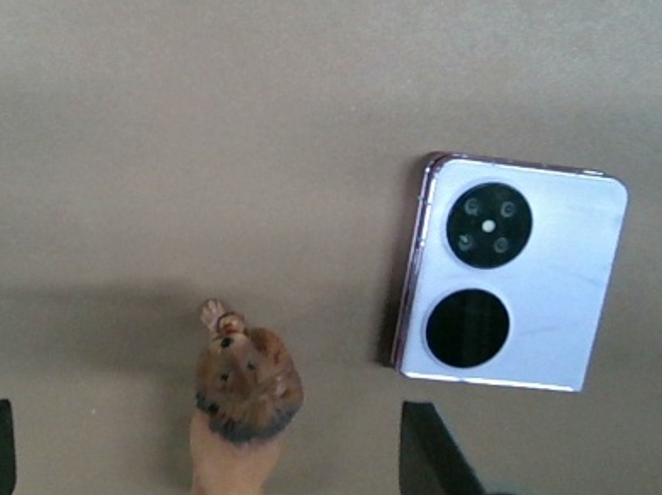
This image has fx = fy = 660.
Relative to my fingers, the phone @ 513,275 is on my right.
The forward offset of the phone @ 513,275 from the gripper's fingertips along the approach axis is 3 inches.
The scene depth at the lion statue @ 241,434 is 7 inches.
Seen from the wrist camera, the phone @ 513,275 sits off the gripper axis vertically, at 1 inch up.
